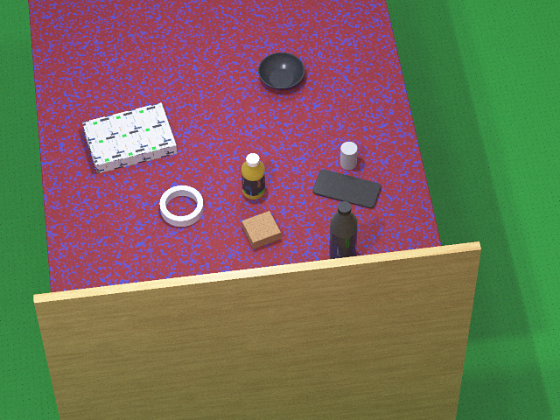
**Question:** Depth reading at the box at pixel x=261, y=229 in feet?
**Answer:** About 13.8 feet from the camera.

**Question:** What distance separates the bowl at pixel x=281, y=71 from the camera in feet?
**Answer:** 14.8 feet.

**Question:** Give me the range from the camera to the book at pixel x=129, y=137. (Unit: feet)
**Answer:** It's 14.3 feet away.

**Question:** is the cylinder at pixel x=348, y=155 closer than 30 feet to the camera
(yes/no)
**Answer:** Yes.

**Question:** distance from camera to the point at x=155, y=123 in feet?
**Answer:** Close to 14.4 feet.

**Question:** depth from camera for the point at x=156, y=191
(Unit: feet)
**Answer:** Depth: 14.1 feet.

